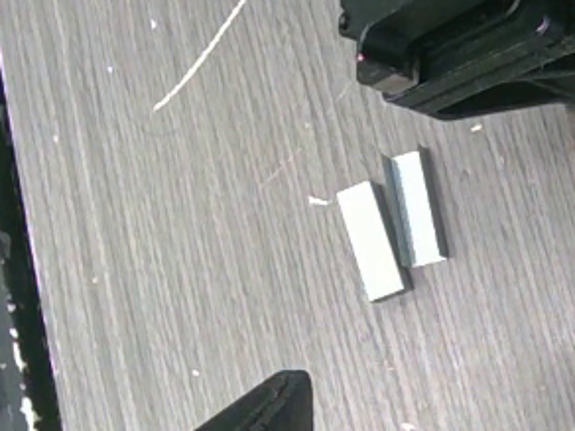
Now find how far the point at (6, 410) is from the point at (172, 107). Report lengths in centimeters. 12.7 centimetres
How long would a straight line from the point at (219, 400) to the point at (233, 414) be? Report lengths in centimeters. 17.1 centimetres
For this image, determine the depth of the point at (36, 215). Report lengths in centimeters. 33.8 centimetres
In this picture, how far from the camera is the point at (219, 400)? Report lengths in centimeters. 29.2 centimetres
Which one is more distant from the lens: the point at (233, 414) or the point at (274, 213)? the point at (274, 213)
